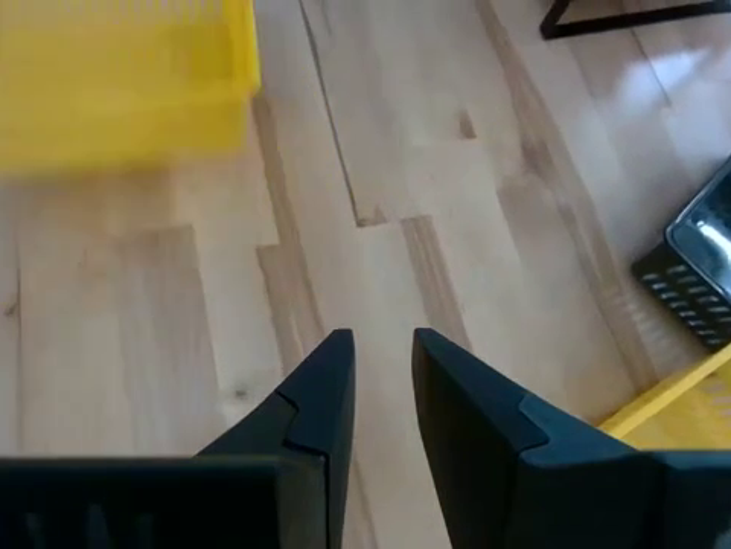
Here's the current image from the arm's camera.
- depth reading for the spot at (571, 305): 29.2 centimetres
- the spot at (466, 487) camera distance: 7.8 centimetres
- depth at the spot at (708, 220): 31.9 centimetres
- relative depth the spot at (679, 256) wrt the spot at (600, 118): -7.7 centimetres
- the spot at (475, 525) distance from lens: 7.5 centimetres
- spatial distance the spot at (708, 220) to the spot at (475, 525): 32.4 centimetres
